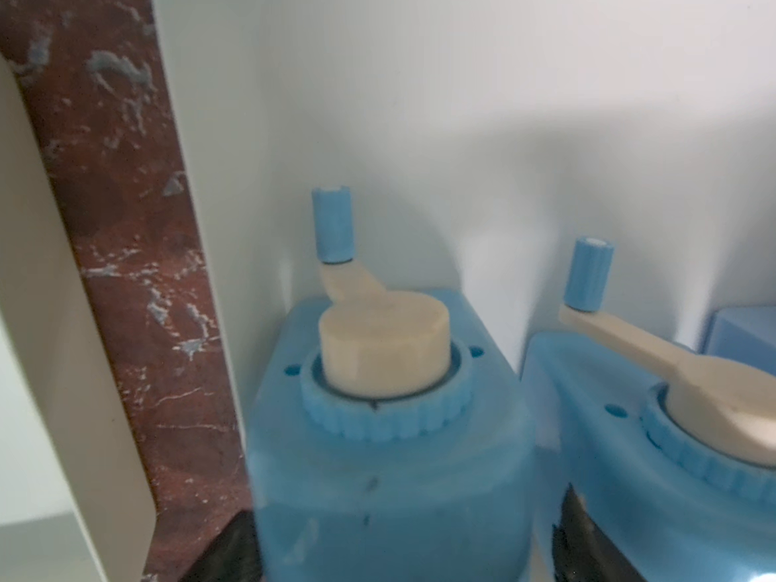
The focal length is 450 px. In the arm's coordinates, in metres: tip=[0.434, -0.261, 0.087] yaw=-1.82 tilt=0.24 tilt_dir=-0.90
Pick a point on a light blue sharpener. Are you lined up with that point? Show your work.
Light blue sharpener: at (393, 461)
Going straight down, the gripper lands at: (408, 524)
Error right in the picture ≈ -0.005 m
Error up in the picture ≈ 0.027 m
Picture right, in the arm's axes = (cos(yaw), sin(yaw)) = (cos(-1.82), sin(-1.82)) = (-0.247, -0.969)
Picture up, in the arm's axes = (-sin(yaw), cos(yaw)) = (0.969, -0.247)
Move = error right · picture right + error up · picture up = -0.005 · (-0.247, -0.969) + 0.027 · (0.969, -0.247) = (0.027, -0.002) m
Target = tip + move = (0.434, -0.261) + (0.027, -0.002) = (0.461, -0.263) m
Distance to move = √(0.027² + (-0.002)²) = 0.027 m
Lined up (within 0.02 m)? 0.027 ≥ 0.02, so no
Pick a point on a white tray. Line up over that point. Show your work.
White tray: at (529, 83)
Going straight down, the gripper lands at: (408, 524)
Error right in the picture ≈ 0.045 m
Error up in the picture ≈ 0.089 m
Picture right, in the arm's axes = (cos(yaw), sin(yaw)) = (cos(-1.82), sin(-1.82)) = (-0.247, -0.969)
Picture up, in the arm's axes = (-sin(yaw), cos(yaw)) = (0.969, -0.247)
Move = error right · picture right + error up · picture up = 0.045 · (-0.247, -0.969) + 0.089 · (0.969, -0.247) = (0.075, -0.066) m
Target = tip + move = (0.434, -0.261) + (0.075, -0.066) = (0.509, -0.327) m
Distance to move = √(0.075² + (-0.066)²) = 0.100 m
Lined up already (within 0.02 m)? 0.100 ≥ 0.02, so no
